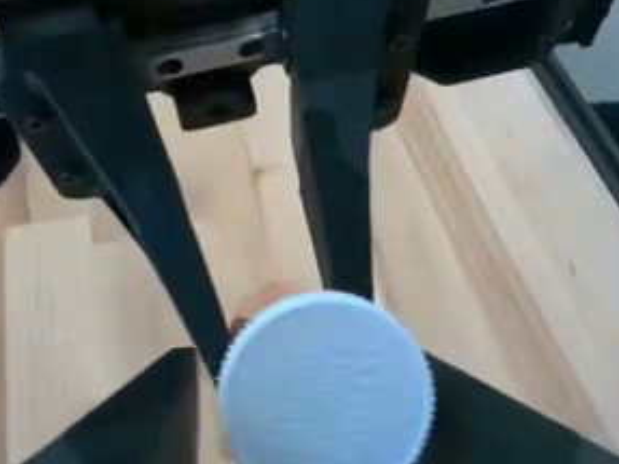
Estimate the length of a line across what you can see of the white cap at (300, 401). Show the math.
Physical span: about 2.5 cm
Edges: (218, 401), (434, 401)
Span in pixels = 434 - 218 = 216 px
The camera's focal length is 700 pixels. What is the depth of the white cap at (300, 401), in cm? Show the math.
Depth = focal length * physical span / span in pixels = 700 * 2.5 / 216 = 8.1 cm
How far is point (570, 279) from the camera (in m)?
0.340
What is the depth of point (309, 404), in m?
0.082
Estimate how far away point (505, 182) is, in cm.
37.7
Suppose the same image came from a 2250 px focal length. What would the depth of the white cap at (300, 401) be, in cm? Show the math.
Depth = focal length * physical span / span in pixels = 2250 * 2.5 / 216 = 26.0 cm
